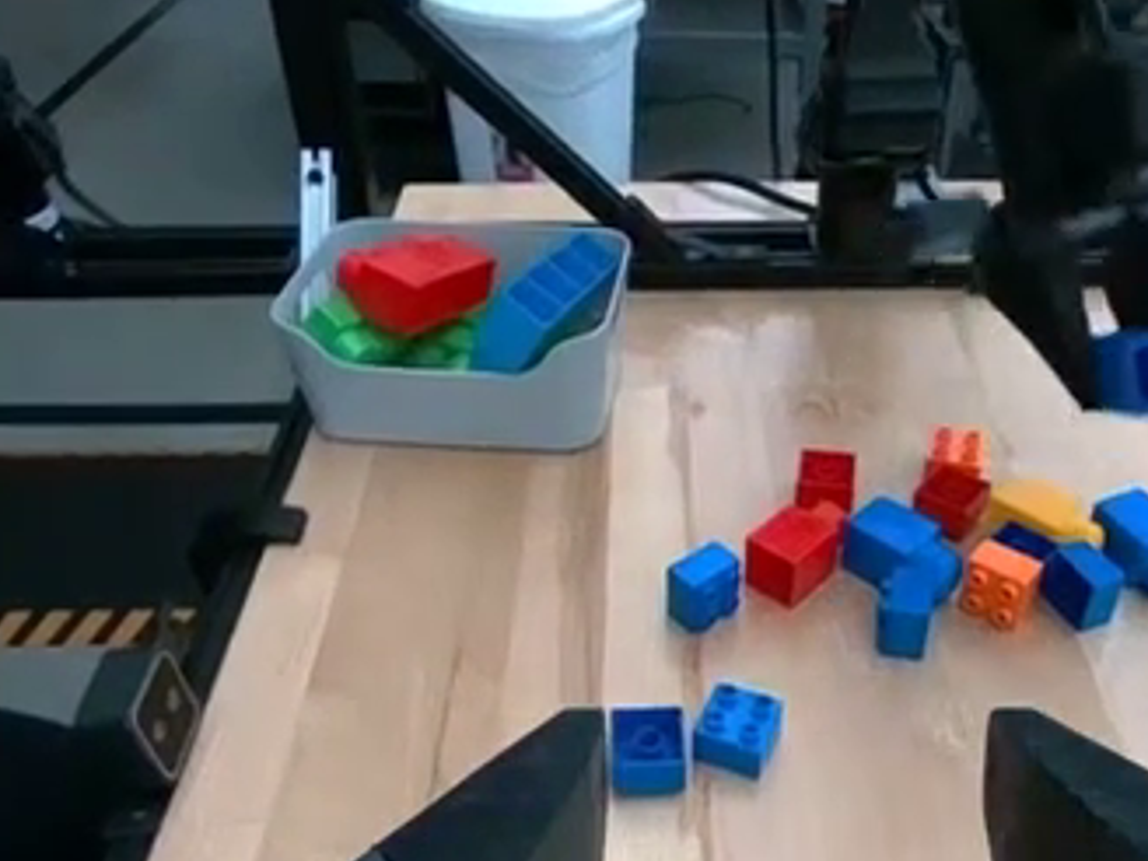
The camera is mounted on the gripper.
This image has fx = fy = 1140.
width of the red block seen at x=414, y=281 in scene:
9cm
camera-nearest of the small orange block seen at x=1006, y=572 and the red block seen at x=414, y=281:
the small orange block
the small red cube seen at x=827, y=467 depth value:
62cm
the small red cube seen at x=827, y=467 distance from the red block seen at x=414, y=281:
26cm
